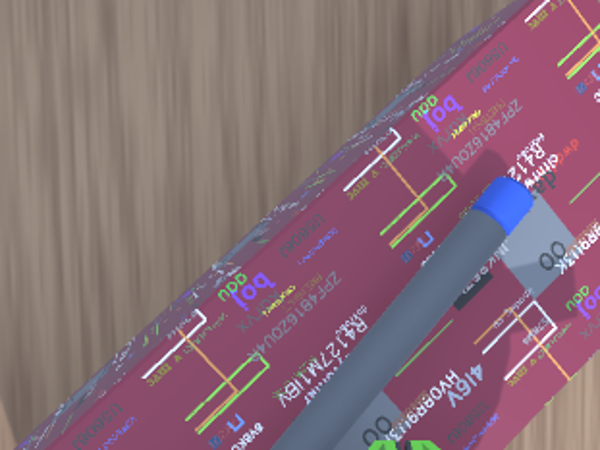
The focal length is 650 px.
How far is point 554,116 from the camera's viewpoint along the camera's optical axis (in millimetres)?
138

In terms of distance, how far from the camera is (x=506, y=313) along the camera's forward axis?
13.5 cm

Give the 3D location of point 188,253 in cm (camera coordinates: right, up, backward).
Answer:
(-3.0, -0.8, -17.5)

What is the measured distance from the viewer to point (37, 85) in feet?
0.55

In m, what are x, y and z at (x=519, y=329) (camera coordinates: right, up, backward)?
(0.046, -0.022, -0.135)

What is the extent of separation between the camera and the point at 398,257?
0.426 feet

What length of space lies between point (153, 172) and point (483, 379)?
98mm

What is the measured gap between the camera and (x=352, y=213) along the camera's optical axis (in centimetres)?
12.8

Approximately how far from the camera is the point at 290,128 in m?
0.18

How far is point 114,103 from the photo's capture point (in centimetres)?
17.2

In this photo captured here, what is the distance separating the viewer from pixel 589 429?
0.654 feet
